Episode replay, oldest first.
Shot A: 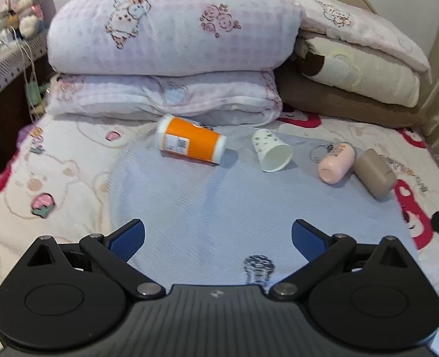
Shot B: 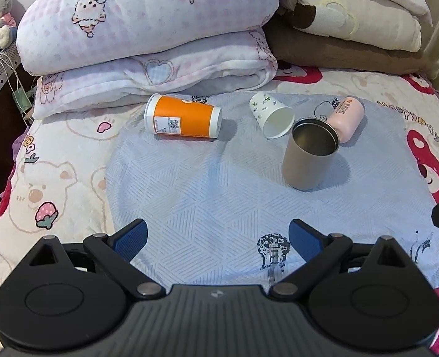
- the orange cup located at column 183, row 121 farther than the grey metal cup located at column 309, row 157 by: 9.9 cm
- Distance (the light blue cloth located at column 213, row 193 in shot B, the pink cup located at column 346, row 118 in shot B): 29.5 cm
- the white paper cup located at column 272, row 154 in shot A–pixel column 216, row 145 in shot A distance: 11.6 cm
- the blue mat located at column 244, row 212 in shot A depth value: 42.3 cm
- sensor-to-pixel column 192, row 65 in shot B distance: 46.9 cm
